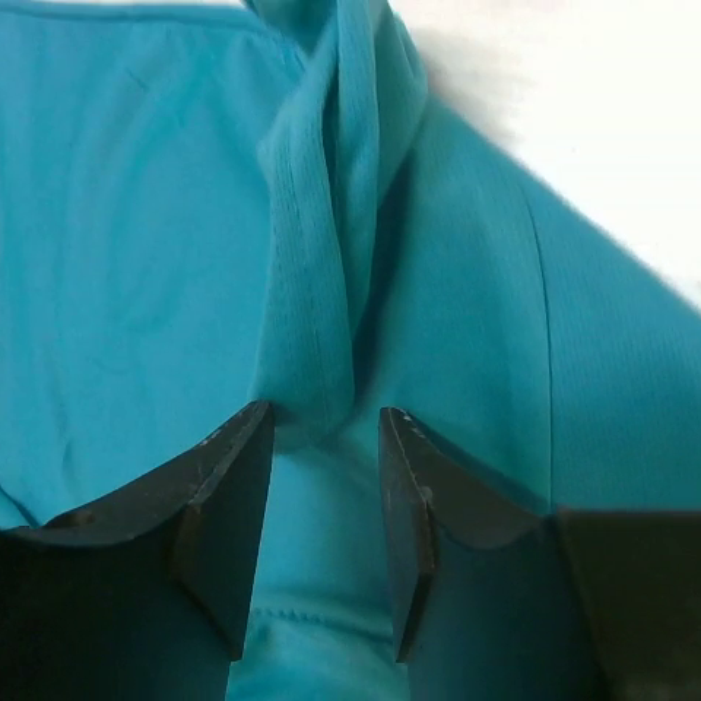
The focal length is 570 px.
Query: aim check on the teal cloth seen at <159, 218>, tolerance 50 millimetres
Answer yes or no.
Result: No.
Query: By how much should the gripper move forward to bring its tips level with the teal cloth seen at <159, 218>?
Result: Along the tool axis, the teal cloth seen at <159, 218> sits beyond the tool tip by 9 centimetres.
